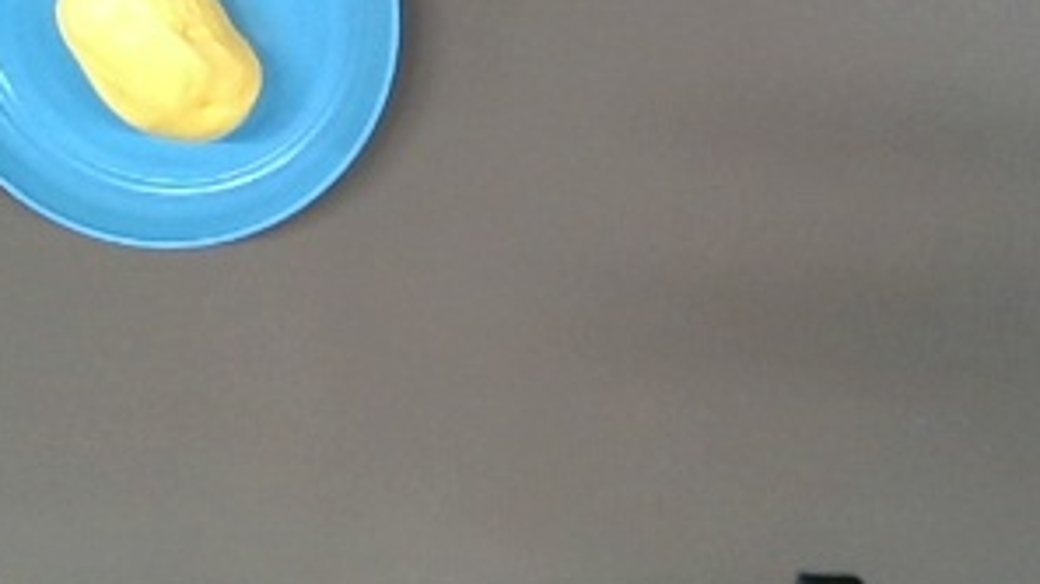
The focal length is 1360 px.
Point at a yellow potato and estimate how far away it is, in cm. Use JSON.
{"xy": [148, 29], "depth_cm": 52.3}
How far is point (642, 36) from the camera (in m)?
0.574
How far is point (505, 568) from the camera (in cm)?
63.0
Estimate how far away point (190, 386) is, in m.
0.610
